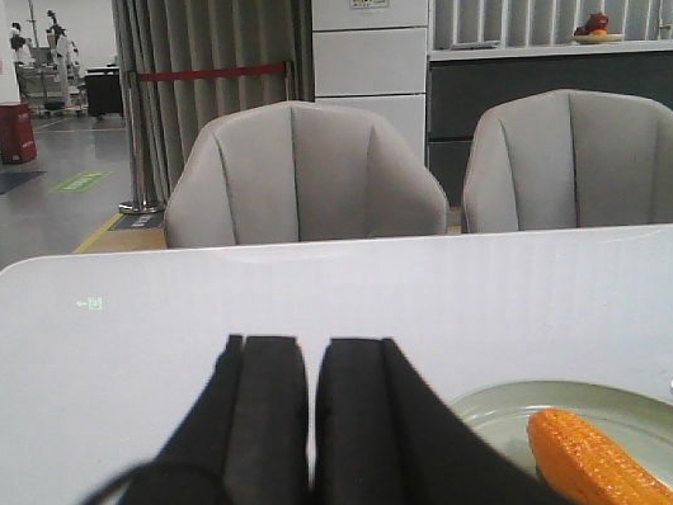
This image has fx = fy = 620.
The point at (27, 444) lies at roughly 18.0 inches from the camera.
The plate at (503, 407) lies at roughly 17.8 inches from the camera.
The corn at (619, 480) lies at roughly 13.3 inches from the camera.
The point at (315, 348) lies at roughly 23.1 inches from the camera.
The point at (412, 184) lies at roughly 43.3 inches from the camera.
